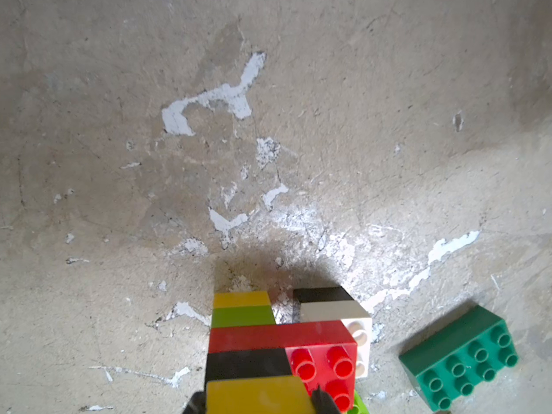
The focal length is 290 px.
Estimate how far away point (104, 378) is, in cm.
17.8
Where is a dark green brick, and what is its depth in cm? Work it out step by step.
Pixel: (460, 360)
Opposite edges: (416, 387), (507, 328)
Apparent size = √((507 − 416)² + (387 − 328)²) = 108 px
True size ≈ 6.4 cm
Distance = focal length × true size / apparent size = 290 × 6.4 / 108 = 17.2 cm
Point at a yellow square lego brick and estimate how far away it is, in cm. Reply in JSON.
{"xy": [259, 412], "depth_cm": 8.1}
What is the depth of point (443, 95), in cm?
16.3
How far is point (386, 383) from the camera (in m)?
0.203
